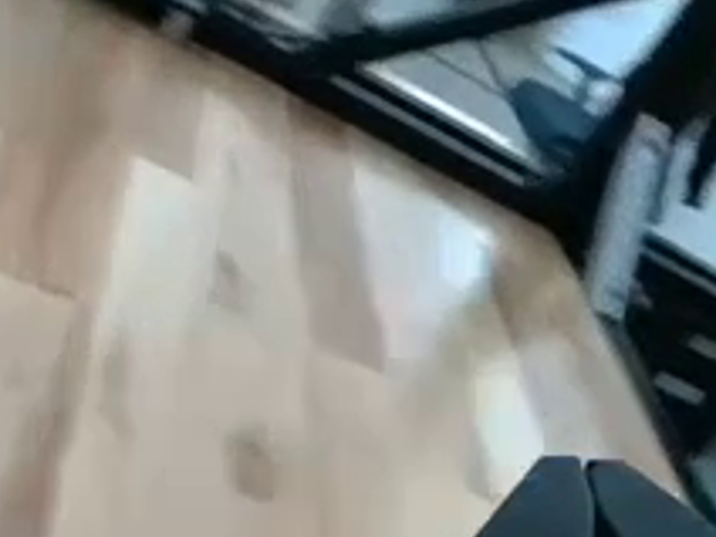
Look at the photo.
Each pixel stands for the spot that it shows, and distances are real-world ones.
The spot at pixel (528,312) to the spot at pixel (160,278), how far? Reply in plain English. About 28.3 cm, straight-line.
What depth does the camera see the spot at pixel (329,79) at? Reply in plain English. Approximately 78.3 cm.
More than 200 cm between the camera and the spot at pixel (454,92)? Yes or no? No
